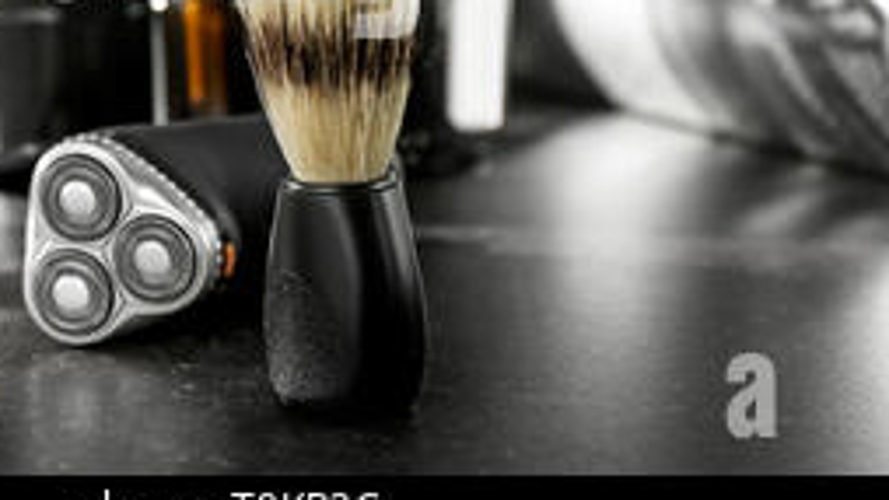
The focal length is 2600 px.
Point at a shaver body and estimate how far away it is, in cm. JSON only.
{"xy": [145, 222], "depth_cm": 62.0}
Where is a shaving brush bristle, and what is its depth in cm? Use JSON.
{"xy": [334, 54], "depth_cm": 55.8}
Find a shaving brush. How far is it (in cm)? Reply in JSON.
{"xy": [337, 176], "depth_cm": 57.3}
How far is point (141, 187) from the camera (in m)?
0.62
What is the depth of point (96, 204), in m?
0.62
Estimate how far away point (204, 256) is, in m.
0.62
